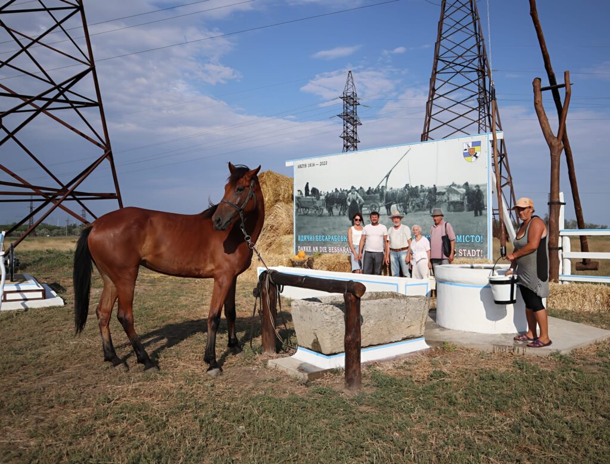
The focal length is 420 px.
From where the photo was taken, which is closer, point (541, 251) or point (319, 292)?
point (541, 251)

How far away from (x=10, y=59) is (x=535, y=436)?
1188 centimetres

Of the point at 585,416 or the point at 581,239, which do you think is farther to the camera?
the point at 581,239

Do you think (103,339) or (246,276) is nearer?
(103,339)

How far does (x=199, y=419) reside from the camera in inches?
125

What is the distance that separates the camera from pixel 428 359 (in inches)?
180

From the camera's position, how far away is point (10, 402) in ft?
11.7

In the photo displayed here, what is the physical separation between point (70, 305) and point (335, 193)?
6.93m

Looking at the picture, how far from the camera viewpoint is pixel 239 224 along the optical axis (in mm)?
4742

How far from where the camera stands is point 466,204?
933 cm

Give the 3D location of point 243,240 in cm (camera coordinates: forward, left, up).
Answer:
(480, 70, -10)

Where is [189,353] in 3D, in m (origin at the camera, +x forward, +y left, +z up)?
(5.12, 1.40, -1.48)

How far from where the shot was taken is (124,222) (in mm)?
4602

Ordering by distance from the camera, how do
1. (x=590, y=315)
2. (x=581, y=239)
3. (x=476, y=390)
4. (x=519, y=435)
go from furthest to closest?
(x=581, y=239) > (x=590, y=315) > (x=476, y=390) > (x=519, y=435)

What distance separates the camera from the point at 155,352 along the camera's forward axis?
17.2ft

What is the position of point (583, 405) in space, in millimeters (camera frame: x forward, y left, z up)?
(3277, -2169, -1350)

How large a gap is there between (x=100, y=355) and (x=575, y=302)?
25.4ft

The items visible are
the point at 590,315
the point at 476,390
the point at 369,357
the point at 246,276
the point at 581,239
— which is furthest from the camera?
the point at 246,276

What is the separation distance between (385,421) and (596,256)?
7446 mm

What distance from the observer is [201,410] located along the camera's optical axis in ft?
11.1

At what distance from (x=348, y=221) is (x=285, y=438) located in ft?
29.1

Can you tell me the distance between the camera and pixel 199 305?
869 cm

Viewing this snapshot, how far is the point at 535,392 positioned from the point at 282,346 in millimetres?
2812
